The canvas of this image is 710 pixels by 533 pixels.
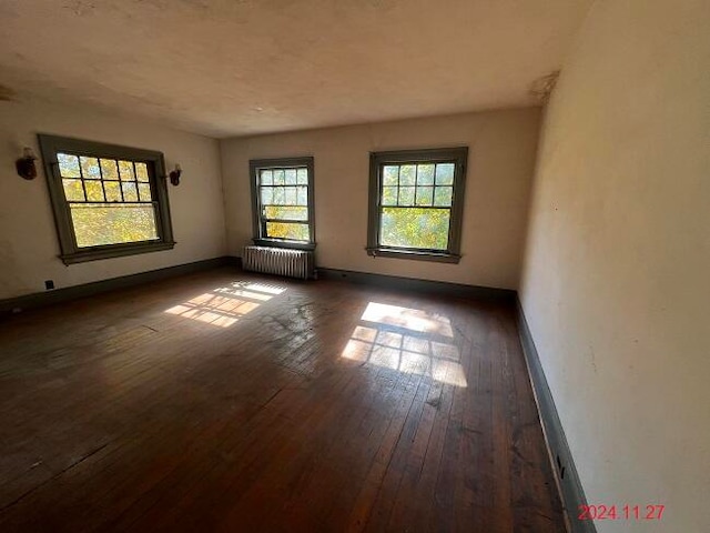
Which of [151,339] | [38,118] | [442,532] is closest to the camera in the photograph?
[442,532]

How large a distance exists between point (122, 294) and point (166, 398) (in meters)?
3.10

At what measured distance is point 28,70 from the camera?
8.96 ft

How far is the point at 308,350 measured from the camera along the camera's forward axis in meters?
2.82

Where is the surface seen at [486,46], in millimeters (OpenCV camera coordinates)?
(1030, -1725, 2264)

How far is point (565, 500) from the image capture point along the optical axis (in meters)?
1.40

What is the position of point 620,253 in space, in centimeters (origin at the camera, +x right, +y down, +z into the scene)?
(103, -5, 112)

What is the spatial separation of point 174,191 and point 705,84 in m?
6.10

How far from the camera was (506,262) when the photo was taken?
4066 millimetres

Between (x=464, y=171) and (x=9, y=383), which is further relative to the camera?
(x=464, y=171)

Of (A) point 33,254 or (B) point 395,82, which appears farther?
(A) point 33,254

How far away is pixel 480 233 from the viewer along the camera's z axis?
414cm

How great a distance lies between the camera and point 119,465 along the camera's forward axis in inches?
61.9

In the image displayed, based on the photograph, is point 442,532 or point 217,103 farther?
point 217,103

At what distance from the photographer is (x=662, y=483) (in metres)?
0.75

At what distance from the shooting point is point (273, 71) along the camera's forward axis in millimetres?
2713

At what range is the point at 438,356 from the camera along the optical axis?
2.73 meters

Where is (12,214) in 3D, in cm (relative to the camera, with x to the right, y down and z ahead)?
(-415, -63, 351)

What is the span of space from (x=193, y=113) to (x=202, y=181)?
1.75 meters

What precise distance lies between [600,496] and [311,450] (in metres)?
1.34

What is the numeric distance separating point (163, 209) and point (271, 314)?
3.05 meters

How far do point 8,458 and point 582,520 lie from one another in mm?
2900

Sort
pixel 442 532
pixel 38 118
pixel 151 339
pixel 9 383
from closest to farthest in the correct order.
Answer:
pixel 442 532 → pixel 9 383 → pixel 151 339 → pixel 38 118
